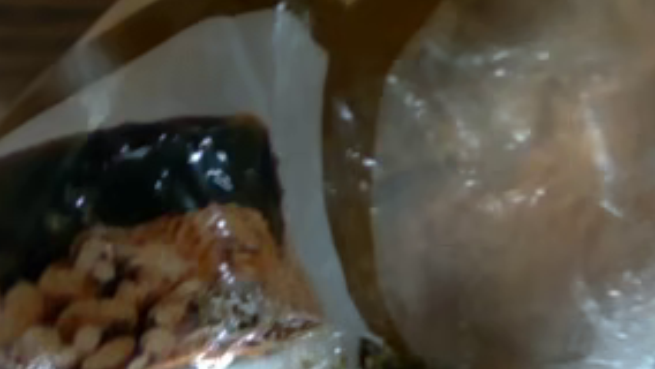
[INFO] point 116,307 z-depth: 88 mm
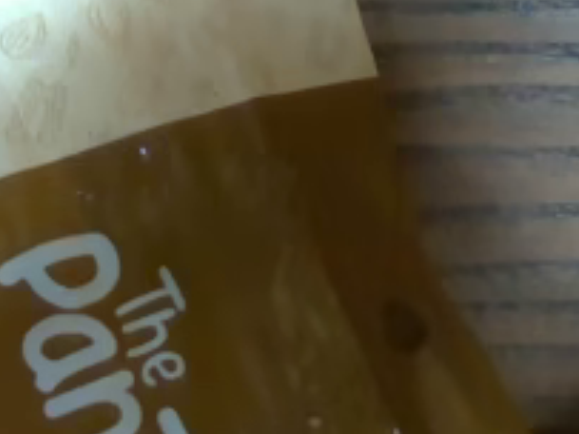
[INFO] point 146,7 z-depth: 120 mm
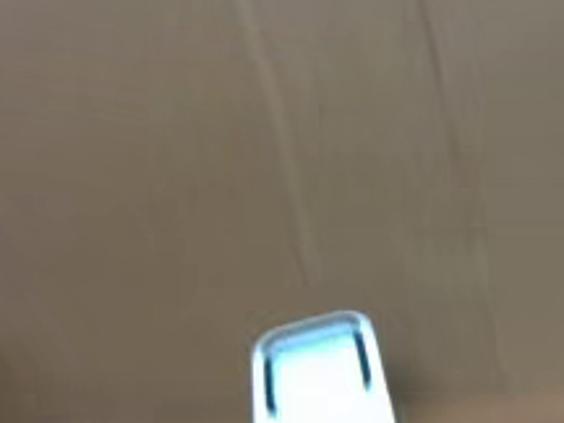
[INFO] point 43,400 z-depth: 870 mm
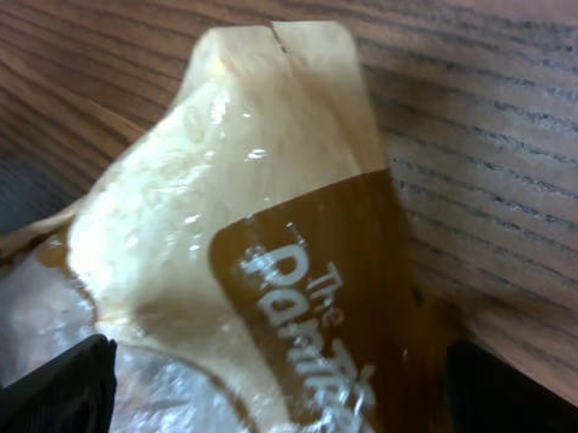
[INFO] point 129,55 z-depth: 139 mm
